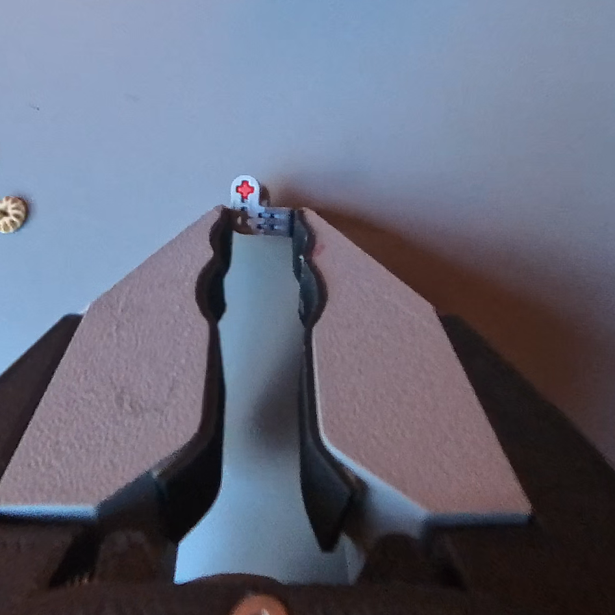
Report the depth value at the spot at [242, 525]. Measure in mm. 143
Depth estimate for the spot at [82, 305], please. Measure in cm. 15.9
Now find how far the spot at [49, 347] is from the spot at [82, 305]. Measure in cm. 8.0
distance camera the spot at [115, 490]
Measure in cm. 6.6
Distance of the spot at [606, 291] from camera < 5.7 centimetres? No
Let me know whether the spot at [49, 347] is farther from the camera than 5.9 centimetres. Yes
